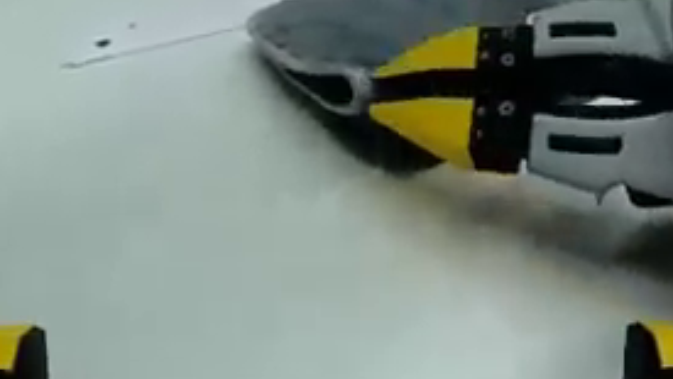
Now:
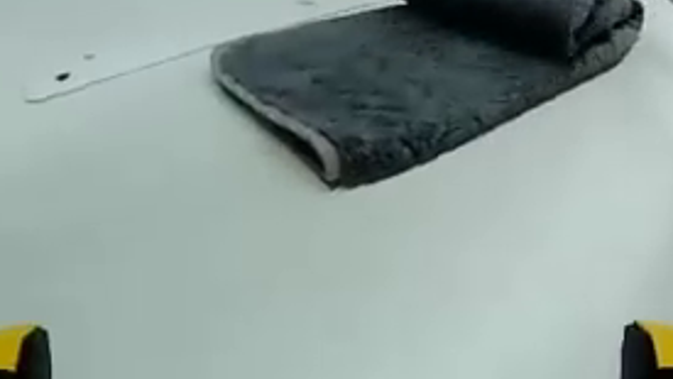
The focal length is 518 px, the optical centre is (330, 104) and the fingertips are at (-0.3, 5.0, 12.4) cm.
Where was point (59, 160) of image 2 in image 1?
[94, 127]
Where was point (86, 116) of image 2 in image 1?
[123, 85]
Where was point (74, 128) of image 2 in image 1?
[110, 96]
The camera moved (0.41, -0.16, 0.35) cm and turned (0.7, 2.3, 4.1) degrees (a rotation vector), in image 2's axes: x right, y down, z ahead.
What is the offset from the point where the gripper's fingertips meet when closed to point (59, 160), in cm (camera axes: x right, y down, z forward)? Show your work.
Match in image 1: (94, 127)
Lens distortion: large, but it has little effect on this depth
Without the rotation = (94, 127) rotated by (-0.7, -2.3, -4.1) degrees = (71, 152)
Disparity in x = 71 - 59 = 12 px
Pixels from centre = 71 - 330 = -259 px
Depth = (focal length * move right - pixels from centre * move ahead) / disparity = (518 * 0.41 - (-259) * 0.35) / 12 = (212.38 - (-90.65)) / 12 = 303.03 / 12 = 25.3 cm
Right of the camera ~ -14.8 cm
Down from the camera ~ 3.0 cm
Offset = (right, down, depth) - fingertips = (-14.8, 3.0, 25.3) - (-0.3, 5.0, 12.4) = (-14.5, -2.0, 12.9) cm
If I closed now, would that point be between the fingertips? no
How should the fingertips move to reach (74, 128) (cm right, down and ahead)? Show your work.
Match in image 1: (110, 96)
Lens distortion: large, but it has little effect on this depth
Without the rotation = (110, 96) rotated by (-0.7, -2.3, -4.1) degrees = (85, 119)
Disparity in x = 85 - 74 = 11 px
Pixels from centre = 85 - 330 = -245 px
Depth = (focal length * move right - pixels from centre * move ahead) / disparity = (518 * 0.41 - (-245) * 0.35) / 11 = (212.38 - (-85.75)) / 11 = 298.13 / 11 = 27.1 cm
Right of the camera ~ -14.7 cm
Down from the camera ~ 1.4 cm
Offset = (right, down, depth) - fingertips = (-14.7, 1.4, 27.1) - (-0.3, 5.0, 12.4) = (-14.4, -3.6, 14.7) cm
If I closed now, would that point be between the fingertips? no
